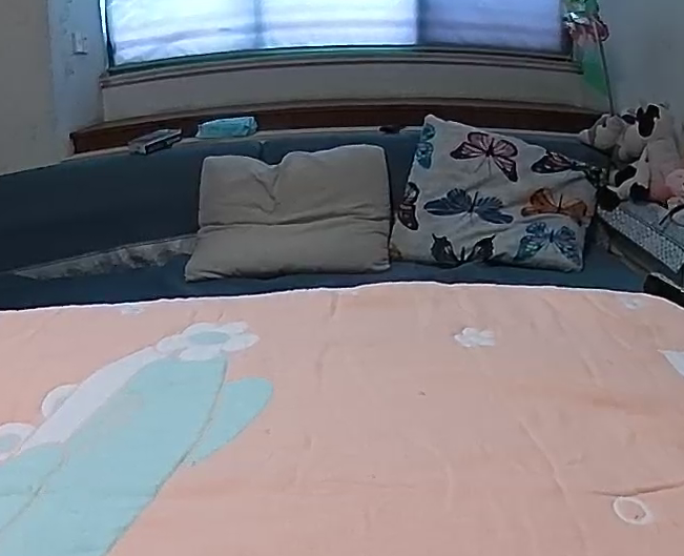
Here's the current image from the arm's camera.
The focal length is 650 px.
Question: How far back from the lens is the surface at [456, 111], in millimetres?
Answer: roughly 2458mm

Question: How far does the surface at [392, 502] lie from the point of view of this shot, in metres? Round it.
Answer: roughly 0.38m

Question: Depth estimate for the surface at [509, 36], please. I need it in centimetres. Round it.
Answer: roughly 274cm

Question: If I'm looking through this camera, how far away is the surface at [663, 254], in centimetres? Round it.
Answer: roughly 161cm

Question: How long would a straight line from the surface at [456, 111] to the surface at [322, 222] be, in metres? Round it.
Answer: roughly 0.85m

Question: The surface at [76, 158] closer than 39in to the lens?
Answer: no

